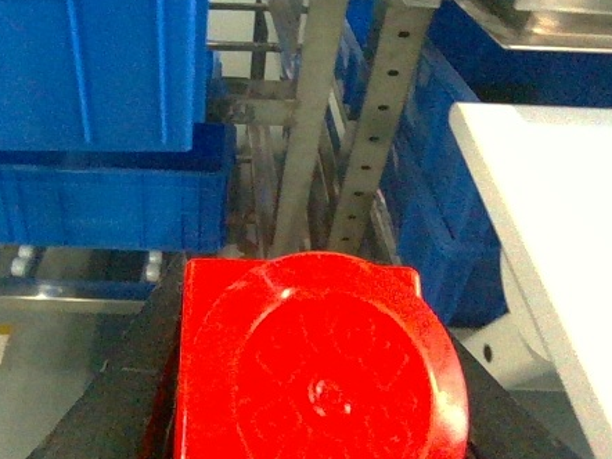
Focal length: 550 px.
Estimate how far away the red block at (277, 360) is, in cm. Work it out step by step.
Physical size ≈ 3.3 cm
Edge pixels: (180, 360), (457, 360)
Size in pixels = 457 − 180 = 277 px
Depth = focal length × physical size / size in pixels = 550 × 3.3 / 277 = 6.6 cm
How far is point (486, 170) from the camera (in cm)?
46.5
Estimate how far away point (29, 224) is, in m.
0.97
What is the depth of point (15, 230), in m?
0.97
